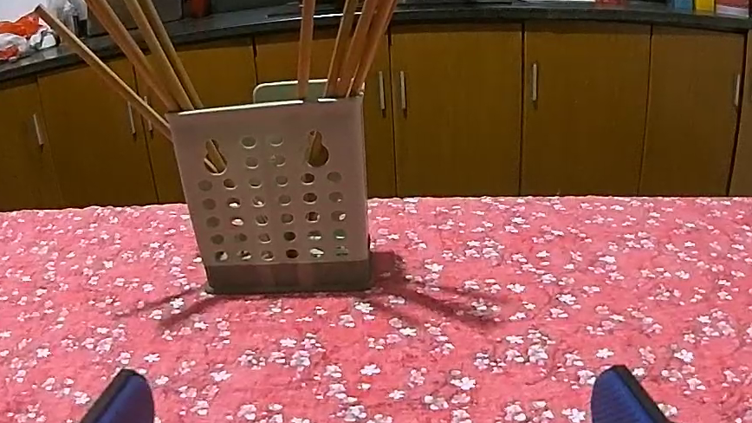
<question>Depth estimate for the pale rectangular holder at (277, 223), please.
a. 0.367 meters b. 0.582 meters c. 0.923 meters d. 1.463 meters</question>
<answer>a.</answer>
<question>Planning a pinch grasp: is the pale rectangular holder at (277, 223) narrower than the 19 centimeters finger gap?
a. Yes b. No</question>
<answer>a.</answer>
